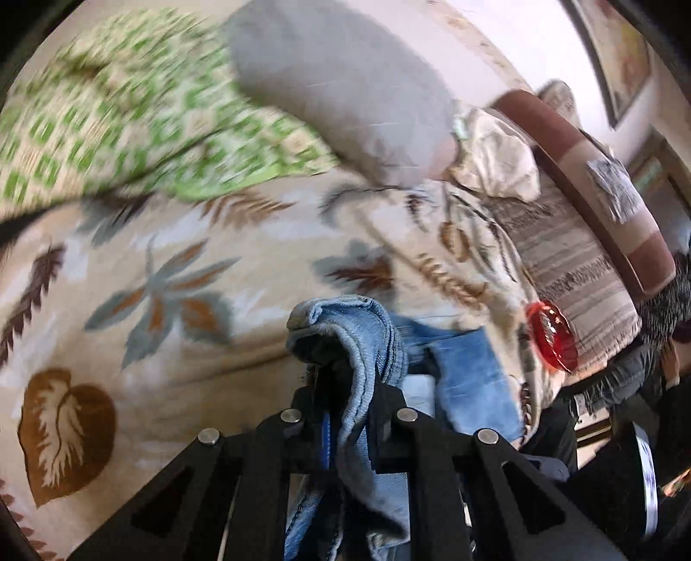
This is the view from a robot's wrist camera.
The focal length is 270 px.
Input: Tell me the distance between pixel [300, 472] and pixel [275, 216]. In inches, please.
Output: My estimate is 13.1 inches.
Input: Is pixel [286, 172] nearer the camera than pixel [299, 269], or is it the reverse?
Output: That's pixel [299, 269].
Input: What depth would a depth sensor at the camera report for pixel [300, 472]? In inches, please.
Output: The camera is 2.5 inches from pixel [300, 472].
Input: What's the camera's distance to pixel [455, 84]? In inches, please.
Output: Depth: 27.6 inches.
